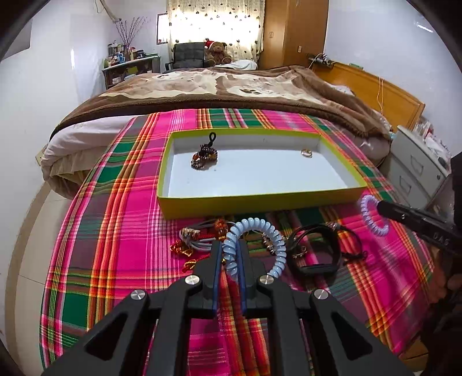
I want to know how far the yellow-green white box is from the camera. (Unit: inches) 9.9 in.
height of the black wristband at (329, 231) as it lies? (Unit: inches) 0.9 in.
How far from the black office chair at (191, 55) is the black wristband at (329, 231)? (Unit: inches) 102.6 in.
